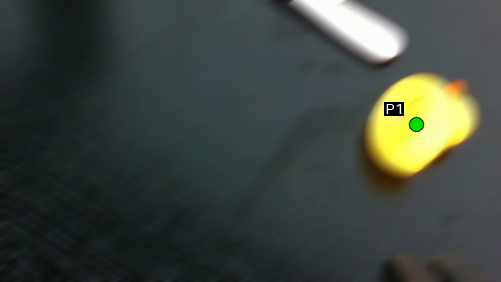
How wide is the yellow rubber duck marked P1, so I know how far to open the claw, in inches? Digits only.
1.6

